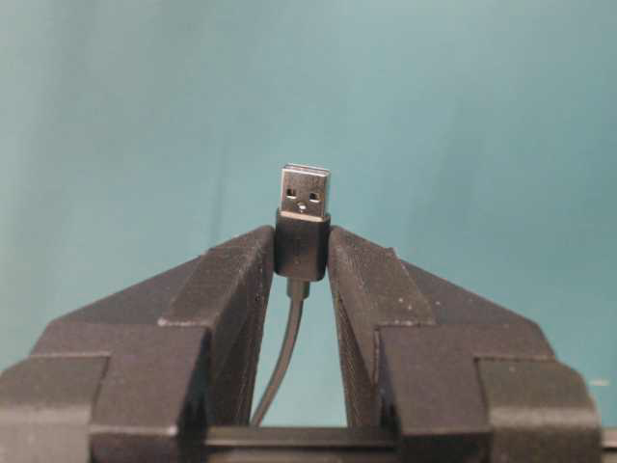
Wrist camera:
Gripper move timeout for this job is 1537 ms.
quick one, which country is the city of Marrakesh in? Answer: Morocco
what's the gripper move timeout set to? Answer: The gripper move timeout is set to 1537 ms.
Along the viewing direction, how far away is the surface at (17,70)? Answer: 21.9 centimetres
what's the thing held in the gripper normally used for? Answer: It plugs into a USB port to carry power or data.
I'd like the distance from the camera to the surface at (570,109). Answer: 24.8 centimetres
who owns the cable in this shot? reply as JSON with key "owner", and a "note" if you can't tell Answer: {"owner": null, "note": "can't tell the owner from the photo"}
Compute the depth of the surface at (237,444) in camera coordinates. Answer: 6.8 centimetres
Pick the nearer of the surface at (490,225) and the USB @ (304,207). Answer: the USB @ (304,207)
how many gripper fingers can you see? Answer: Two fingers.
